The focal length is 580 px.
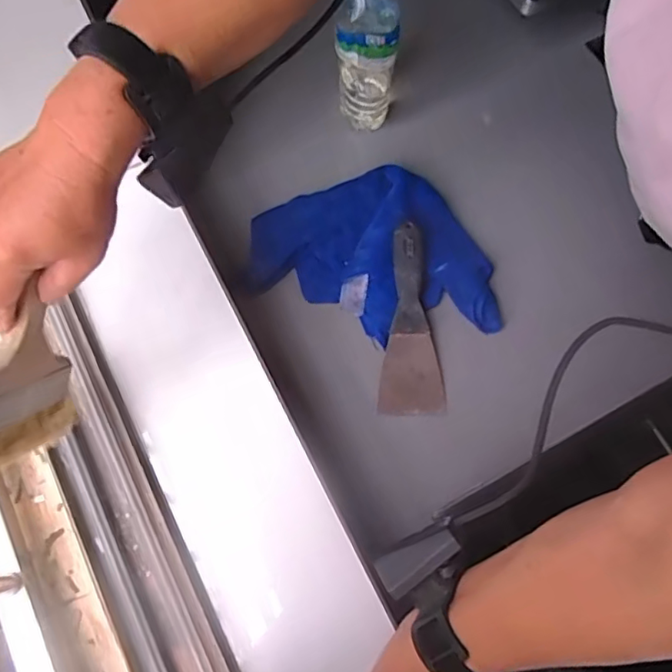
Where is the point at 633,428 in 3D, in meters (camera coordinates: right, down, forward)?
(0.334, 0.104, 0.647)

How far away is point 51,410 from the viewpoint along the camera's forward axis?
1.458ft

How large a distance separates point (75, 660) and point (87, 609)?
0.042 m

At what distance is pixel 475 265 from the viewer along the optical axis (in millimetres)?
640

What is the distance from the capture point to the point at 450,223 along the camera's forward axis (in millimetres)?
662

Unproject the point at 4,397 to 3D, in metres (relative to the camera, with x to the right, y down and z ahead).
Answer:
(-0.225, 0.041, 0.391)

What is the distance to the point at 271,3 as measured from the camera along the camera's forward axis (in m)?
0.332

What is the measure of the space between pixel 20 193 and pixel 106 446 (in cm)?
26.9

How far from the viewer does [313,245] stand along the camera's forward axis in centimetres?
65.2

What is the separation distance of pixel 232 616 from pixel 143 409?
8.40 inches

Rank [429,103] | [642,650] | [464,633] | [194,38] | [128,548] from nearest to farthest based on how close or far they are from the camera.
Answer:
[642,650], [194,38], [464,633], [128,548], [429,103]

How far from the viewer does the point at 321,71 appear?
26.44 inches

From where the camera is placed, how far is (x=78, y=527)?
51.3 cm

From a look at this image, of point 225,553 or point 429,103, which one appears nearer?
point 225,553

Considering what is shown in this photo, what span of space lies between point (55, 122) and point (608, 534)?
36.5 centimetres

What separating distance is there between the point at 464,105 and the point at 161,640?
27.19 inches

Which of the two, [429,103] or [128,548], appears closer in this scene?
[128,548]

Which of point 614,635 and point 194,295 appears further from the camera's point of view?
point 194,295

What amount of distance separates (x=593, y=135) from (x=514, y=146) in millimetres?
105

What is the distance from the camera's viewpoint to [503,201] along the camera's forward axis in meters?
0.809

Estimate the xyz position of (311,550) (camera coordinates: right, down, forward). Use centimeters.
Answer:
(-2.6, 21.9, 59.0)

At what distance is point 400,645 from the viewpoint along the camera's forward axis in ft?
1.384

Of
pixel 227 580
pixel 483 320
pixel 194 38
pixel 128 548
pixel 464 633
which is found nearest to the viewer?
pixel 194 38
